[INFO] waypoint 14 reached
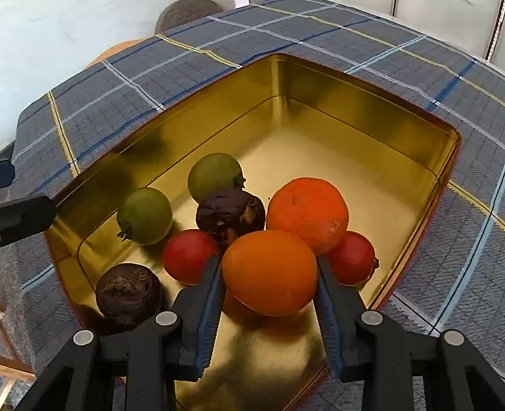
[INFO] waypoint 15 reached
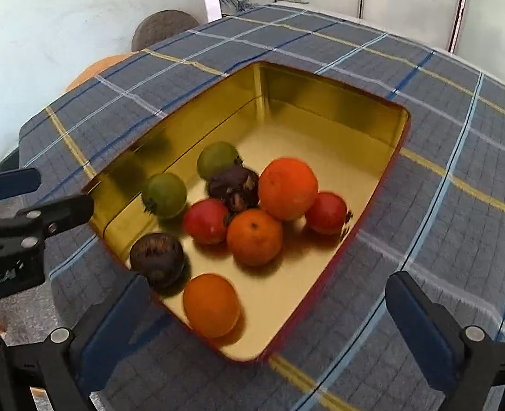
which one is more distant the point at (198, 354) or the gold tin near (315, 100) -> Looks like the gold tin near (315, 100).
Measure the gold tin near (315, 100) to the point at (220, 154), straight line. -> Roughly 5 inches.
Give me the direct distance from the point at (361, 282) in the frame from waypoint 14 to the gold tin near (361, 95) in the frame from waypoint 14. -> It's about 6 inches.
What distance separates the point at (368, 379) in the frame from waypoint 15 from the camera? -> It's about 5 inches away.
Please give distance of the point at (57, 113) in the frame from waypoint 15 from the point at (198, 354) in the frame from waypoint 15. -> Approximately 17 inches.
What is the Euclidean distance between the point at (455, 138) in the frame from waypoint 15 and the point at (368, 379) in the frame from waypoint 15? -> That's roughly 10 inches.
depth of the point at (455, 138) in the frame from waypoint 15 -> I'd estimate 10 inches.
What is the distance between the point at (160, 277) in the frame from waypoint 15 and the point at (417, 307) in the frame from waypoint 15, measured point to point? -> I get 6 inches.
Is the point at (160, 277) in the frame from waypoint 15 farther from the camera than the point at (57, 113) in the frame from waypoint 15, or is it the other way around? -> The more distant is the point at (57, 113) in the frame from waypoint 15.
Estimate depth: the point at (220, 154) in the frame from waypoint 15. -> It's roughly 9 inches from the lens.
